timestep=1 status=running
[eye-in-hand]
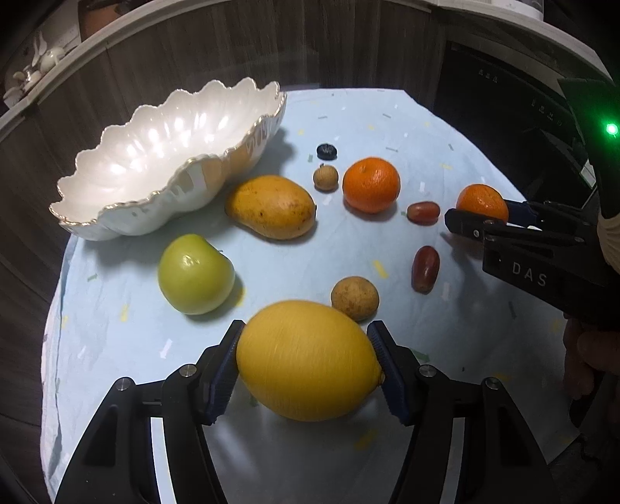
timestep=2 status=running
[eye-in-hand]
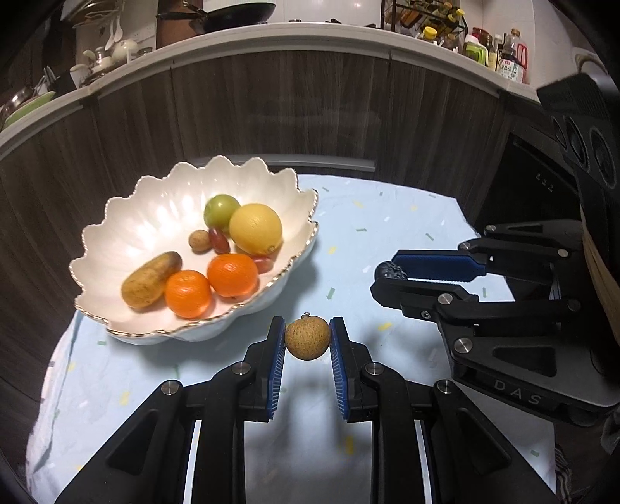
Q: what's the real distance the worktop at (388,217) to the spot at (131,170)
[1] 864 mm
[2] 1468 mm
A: 1
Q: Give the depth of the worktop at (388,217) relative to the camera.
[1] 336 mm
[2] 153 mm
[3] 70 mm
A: 1
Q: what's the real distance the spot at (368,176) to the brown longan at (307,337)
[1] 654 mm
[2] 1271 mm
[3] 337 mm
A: 1
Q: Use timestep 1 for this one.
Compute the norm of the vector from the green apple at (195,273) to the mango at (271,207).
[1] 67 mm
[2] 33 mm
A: 1
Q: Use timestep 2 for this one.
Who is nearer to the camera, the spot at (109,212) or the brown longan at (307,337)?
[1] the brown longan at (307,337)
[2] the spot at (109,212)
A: 1
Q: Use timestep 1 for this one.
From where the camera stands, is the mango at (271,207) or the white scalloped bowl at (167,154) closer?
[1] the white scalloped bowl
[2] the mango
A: 2
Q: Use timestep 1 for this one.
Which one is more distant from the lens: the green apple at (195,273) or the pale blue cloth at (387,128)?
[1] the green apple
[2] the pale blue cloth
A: 2
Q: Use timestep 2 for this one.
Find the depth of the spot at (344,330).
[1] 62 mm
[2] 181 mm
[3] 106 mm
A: 3
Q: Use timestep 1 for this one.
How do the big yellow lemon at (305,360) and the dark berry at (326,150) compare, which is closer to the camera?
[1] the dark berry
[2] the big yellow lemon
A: 2
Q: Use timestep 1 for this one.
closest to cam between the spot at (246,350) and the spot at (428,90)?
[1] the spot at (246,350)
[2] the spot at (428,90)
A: 1
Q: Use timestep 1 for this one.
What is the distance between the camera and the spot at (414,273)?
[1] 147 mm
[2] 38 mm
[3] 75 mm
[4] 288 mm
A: 1
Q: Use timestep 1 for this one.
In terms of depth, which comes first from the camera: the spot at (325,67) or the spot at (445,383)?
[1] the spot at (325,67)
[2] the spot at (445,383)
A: 2
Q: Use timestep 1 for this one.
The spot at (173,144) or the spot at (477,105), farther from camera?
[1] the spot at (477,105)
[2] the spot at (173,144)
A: 1
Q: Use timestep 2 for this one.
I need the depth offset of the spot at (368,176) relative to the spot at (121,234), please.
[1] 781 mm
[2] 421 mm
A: 2
